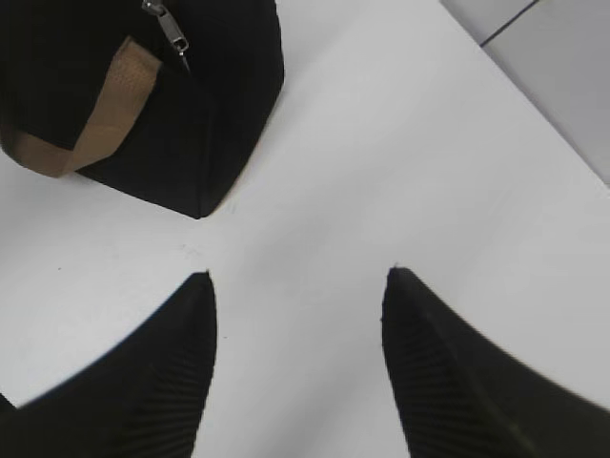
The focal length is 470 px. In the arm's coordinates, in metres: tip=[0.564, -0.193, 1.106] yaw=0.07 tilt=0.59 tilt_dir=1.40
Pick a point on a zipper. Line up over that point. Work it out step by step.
Zipper: at (169, 29)
Spot straight below the gripper: (241, 289)
Gap right in the image ≈ -0.052 m
Gap up in the image ≈ 0.149 m
Image right, in the arm's axes = (cos(yaw), sin(yaw)) = (cos(0.07), sin(0.07)) = (0.998, 0.070)
Image up, in the arm's axes = (-sin(yaw), cos(yaw)) = (-0.070, 0.998)
Move = gap right × image right + gap up × image up = -0.052 × (0.998, 0.070) + 0.149 × (-0.070, 0.998) = (-0.062, 0.145) m
Target = tip + move = (0.564, -0.193) + (-0.062, 0.145) = (0.502, -0.048) m
Distance to move = √((-0.062)² + 0.145²) = 0.158 m
Lined up already (within 0.02 m)? 0.158 ≥ 0.02, so no
